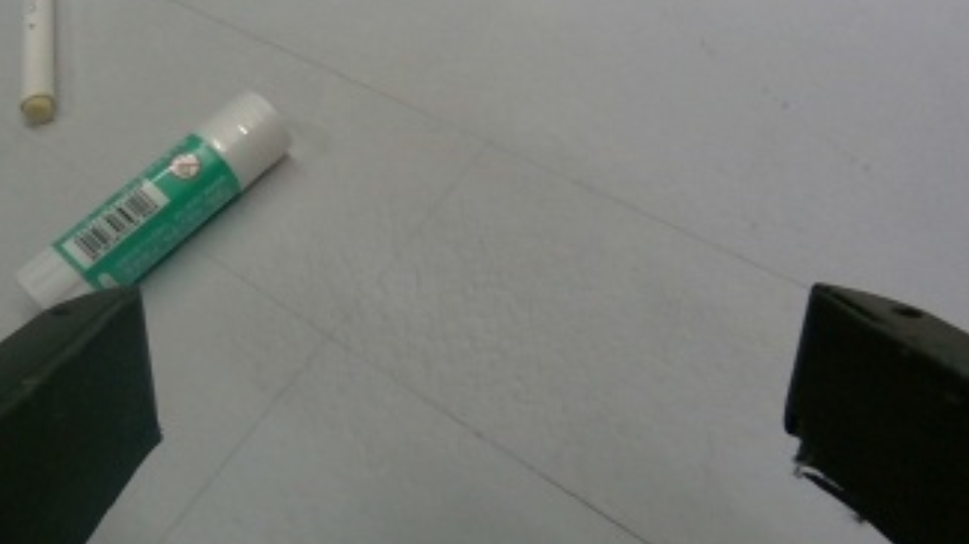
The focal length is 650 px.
* **true width of the glue stick (centimeters):** 2
* **the glue stick distance to camera (centimeters):** 20
* **the glue stick longest dimension (centimeters):** 10
